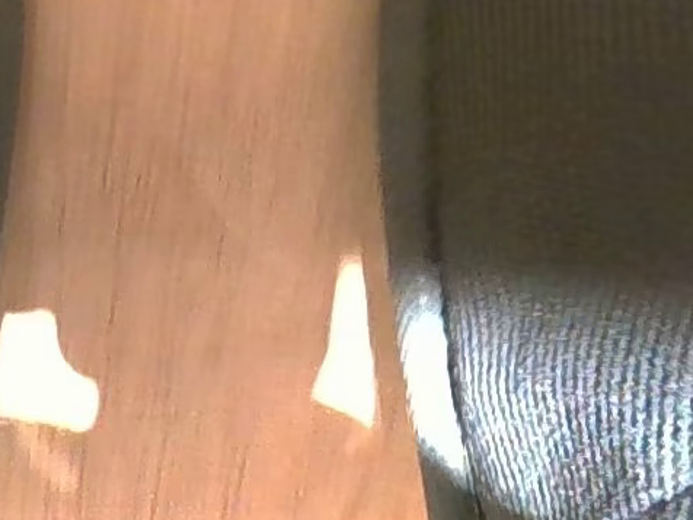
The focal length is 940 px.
Could you work out the distance between the spot at pixel 184,222 and the spot at pixel 256,57, in inches? Answer in a sentence.

The estimated distance from the spot at pixel 256,57 to the spot at pixel 184,222 is 1.0 in.

Guess how far the spot at pixel 48,35 is from the lens. Measure in inches. Answer in a sentence.

By my estimate, the spot at pixel 48,35 is 4.8 in from the camera.

Estimate the camera's range to the spot at pixel 112,481. Measure in inches. Answer in a sentence.

The camera is separated from the spot at pixel 112,481 by 5.4 in.

